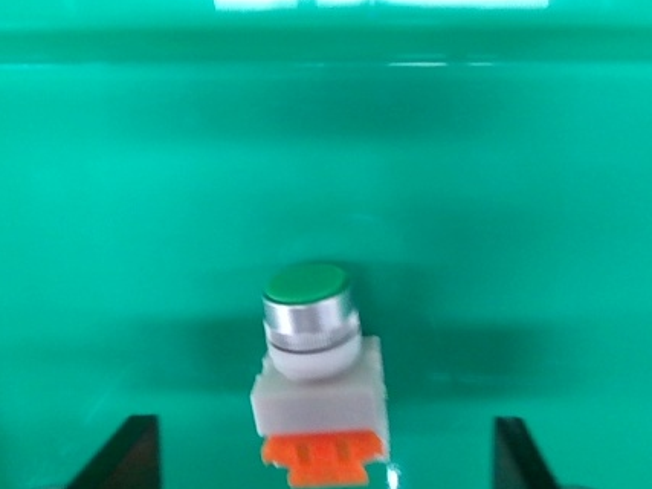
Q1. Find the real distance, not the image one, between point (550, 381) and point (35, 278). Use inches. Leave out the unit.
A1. 6.8

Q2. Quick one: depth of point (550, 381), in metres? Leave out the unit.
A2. 0.195

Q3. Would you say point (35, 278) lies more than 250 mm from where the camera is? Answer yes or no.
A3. No

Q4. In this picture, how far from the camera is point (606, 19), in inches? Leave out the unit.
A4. 5.0

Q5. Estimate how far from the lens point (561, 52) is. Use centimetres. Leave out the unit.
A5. 15.3

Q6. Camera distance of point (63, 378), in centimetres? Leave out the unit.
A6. 21.2

